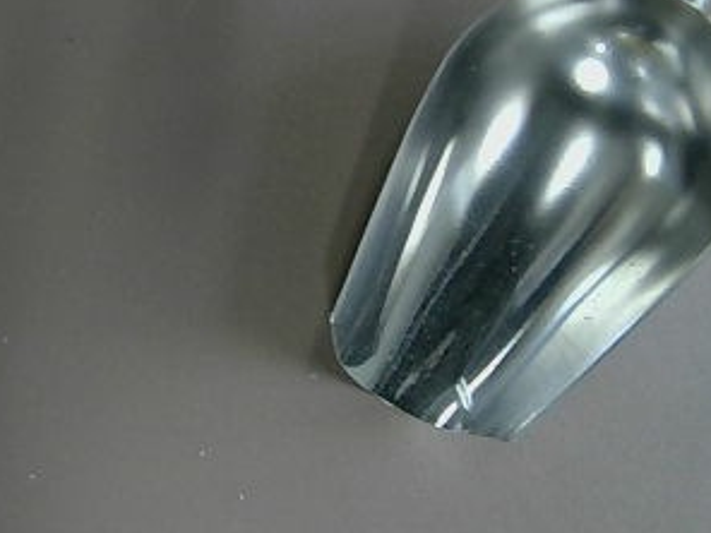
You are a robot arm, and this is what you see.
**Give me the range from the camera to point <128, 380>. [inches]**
~13.7 inches.

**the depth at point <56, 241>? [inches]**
~13.4 inches.

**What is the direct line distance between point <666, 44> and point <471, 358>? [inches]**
~4.3 inches.

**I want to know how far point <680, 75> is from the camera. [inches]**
~13.3 inches.

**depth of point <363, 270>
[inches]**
~13.2 inches.

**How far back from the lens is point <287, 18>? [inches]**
~13.8 inches.

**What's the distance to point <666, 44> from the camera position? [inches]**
~13.1 inches.

